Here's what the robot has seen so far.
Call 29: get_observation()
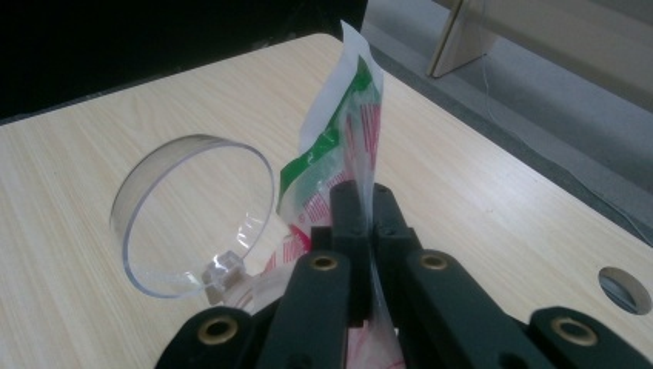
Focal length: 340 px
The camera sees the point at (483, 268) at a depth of 32.6 centimeters.
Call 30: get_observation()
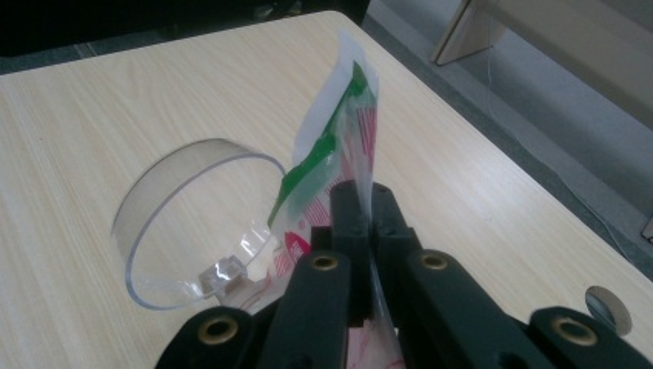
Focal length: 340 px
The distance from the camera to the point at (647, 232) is 136.0 centimeters.
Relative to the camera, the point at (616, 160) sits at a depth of 160.2 centimeters.
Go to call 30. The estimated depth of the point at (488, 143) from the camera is 44.5 centimeters.
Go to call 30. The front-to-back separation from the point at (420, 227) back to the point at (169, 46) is 6.7 centimeters.
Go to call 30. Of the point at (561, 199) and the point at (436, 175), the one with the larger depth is the point at (561, 199).
